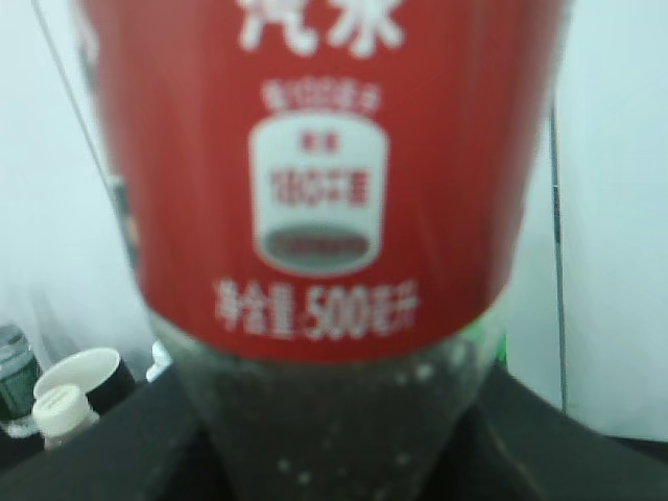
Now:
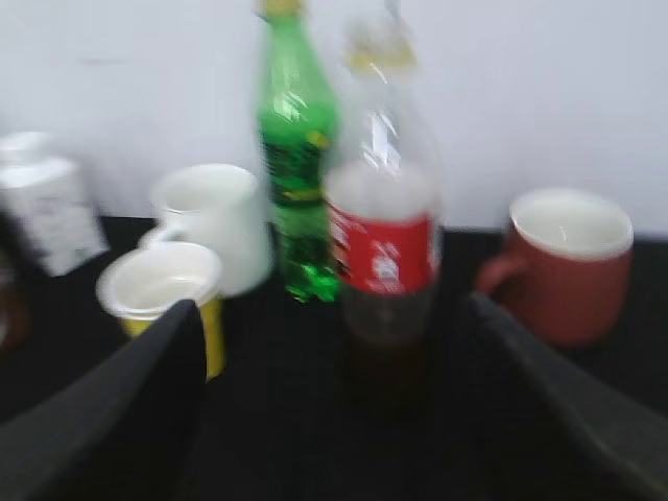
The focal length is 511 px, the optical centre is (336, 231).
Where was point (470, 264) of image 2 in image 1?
out of view
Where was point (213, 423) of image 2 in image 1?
out of view
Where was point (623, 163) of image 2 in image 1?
out of view
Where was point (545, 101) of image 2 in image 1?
out of view
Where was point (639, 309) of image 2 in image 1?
out of view
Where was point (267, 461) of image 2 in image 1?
out of view
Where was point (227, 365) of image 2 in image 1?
out of view
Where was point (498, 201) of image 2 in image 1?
out of view
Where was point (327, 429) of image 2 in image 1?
out of view
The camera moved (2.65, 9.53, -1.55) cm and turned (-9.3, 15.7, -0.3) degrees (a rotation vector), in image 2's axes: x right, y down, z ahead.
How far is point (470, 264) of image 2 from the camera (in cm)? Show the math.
In image 1: out of view, so can't triangulate
Estimated depth ≈ 51.0 cm
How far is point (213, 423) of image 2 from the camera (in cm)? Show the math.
In image 1: out of view, so can't triangulate
Estimated depth ≈ 38.6 cm
